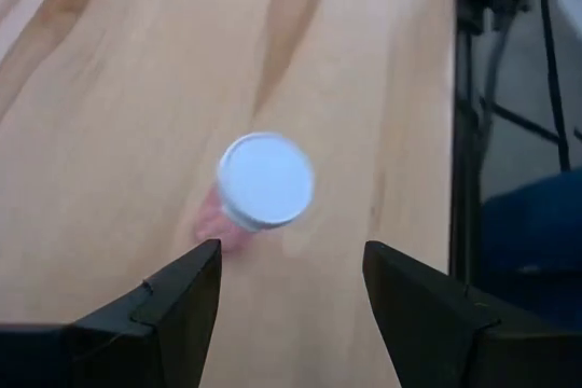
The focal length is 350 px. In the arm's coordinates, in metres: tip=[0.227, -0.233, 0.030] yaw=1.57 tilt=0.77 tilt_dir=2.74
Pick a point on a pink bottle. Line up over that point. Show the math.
Pink bottle: at (248, 205)
Going straight down, the gripper lands at: (248, 278)
Offset right in the picture ≈ -0.024 m
Offset up in the picture ≈ 0.007 m
Picture right, in the arm's axes = (cos(yaw), sin(yaw)) = (cos(1.57), sin(1.57)) = (0.001, 1.000)
Picture up, in the arm's axes = (-sin(yaw), cos(yaw)) = (-1.000, 0.001)
Move = offset right × picture right + offset up × picture up = -0.024 × (0.001, 1.000) + 0.007 × (-1.000, 0.001) = (-0.007, -0.024) m
New position = tip + move = (0.227, -0.233) + (-0.007, -0.024) = (0.220, -0.257) m
Distance to move = √((-0.007)² + (-0.024)²) = 0.025 m
Lined up before the move (within 0.02 m)? 0.025 ≥ 0.02, so no
